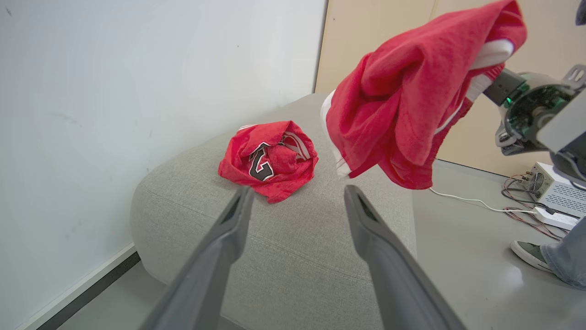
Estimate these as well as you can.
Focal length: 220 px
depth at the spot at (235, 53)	75.2 centimetres
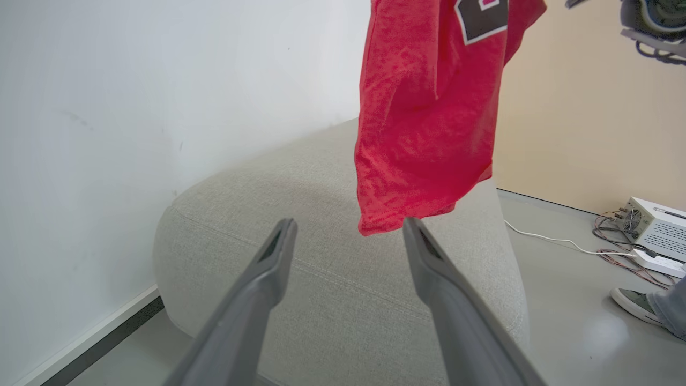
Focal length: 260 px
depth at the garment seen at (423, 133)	21.7 centimetres
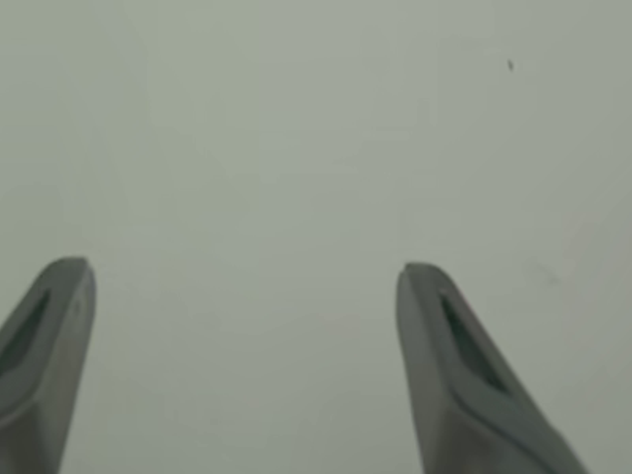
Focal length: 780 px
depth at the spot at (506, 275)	59.5 centimetres
